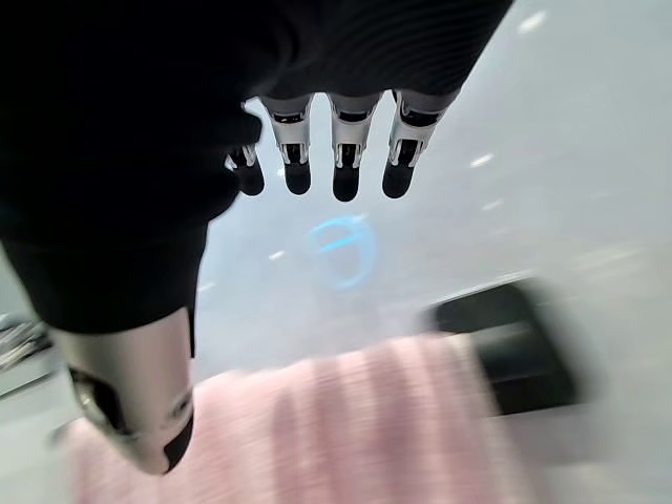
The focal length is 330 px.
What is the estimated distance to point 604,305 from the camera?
0.211 meters

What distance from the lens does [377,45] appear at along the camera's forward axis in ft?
0.245

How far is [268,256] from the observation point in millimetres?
377

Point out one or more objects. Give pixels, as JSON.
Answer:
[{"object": "towel", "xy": [347, 421]}]

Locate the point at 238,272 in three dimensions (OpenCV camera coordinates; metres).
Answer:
(-0.098, 0.005, 0.398)

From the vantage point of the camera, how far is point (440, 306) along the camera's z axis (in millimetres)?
261

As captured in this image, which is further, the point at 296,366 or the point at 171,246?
the point at 296,366

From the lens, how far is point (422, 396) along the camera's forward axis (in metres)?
0.202

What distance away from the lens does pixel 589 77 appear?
0.248 meters

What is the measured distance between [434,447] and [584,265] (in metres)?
0.155

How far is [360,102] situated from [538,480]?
0.242 metres

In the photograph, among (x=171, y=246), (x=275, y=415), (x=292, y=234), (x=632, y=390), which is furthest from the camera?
(x=292, y=234)

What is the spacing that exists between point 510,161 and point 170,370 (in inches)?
11.19

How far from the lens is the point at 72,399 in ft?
1.490

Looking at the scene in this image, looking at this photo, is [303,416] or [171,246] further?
[303,416]

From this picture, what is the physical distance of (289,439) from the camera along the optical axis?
0.242 meters

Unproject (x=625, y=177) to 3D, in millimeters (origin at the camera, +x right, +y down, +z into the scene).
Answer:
(204, -60, 221)

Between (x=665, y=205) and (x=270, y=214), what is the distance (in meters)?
0.334
